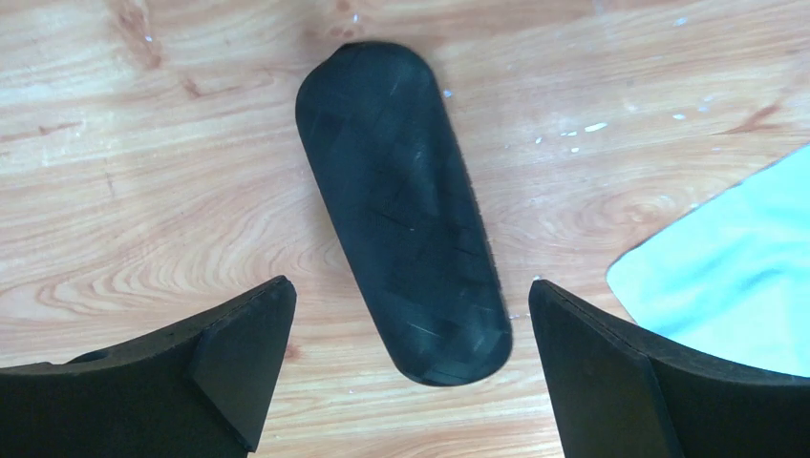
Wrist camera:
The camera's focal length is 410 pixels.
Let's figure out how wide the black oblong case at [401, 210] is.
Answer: approximately 0.062 meters
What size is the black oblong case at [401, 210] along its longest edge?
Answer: approximately 0.158 meters
